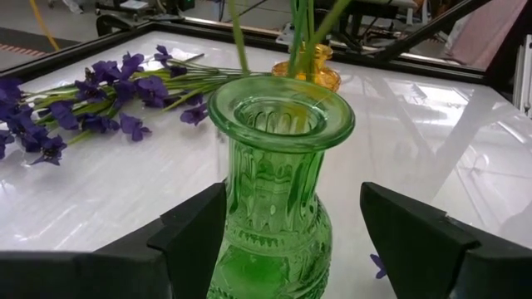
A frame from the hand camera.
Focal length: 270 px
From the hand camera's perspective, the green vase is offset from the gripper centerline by 3.1 cm up.
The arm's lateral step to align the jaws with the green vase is 0.4 cm to the left.
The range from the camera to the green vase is 10.7 cm.
